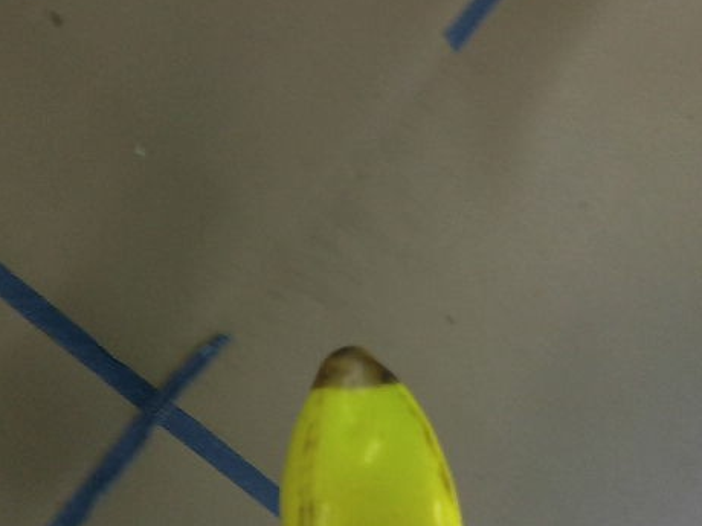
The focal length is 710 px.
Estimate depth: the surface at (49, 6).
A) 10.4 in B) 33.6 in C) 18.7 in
A
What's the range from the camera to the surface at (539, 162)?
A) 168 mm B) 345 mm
B
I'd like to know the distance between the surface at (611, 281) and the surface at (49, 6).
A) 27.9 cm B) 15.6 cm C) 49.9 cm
A
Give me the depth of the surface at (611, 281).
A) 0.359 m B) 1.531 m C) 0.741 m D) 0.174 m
A
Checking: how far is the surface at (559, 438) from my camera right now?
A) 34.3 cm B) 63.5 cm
A
